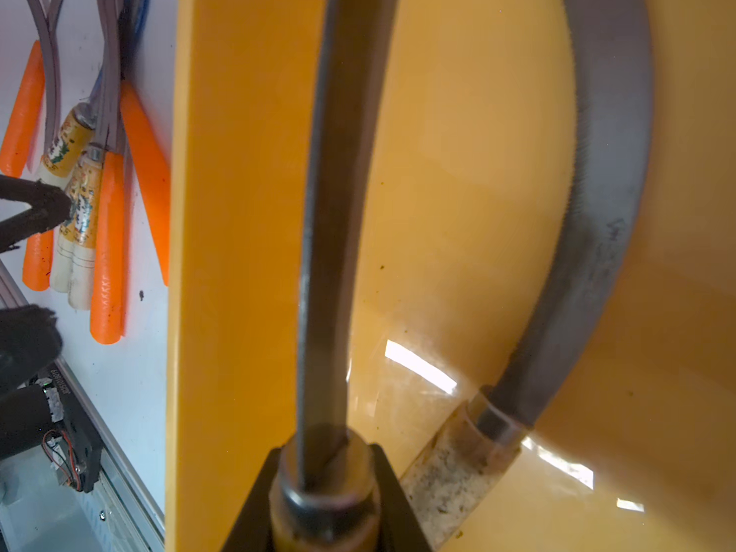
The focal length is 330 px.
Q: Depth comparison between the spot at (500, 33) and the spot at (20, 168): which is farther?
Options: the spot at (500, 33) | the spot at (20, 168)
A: the spot at (20, 168)
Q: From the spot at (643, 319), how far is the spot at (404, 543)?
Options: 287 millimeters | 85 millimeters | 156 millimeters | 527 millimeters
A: 85 millimeters
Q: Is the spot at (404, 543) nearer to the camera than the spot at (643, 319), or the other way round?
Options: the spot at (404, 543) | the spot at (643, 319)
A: the spot at (404, 543)
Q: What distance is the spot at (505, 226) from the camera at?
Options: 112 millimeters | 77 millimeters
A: 112 millimeters
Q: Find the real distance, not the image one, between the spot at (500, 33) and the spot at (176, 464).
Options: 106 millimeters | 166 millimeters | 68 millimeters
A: 166 millimeters
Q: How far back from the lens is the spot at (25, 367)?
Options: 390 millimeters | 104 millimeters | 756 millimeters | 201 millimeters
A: 104 millimeters
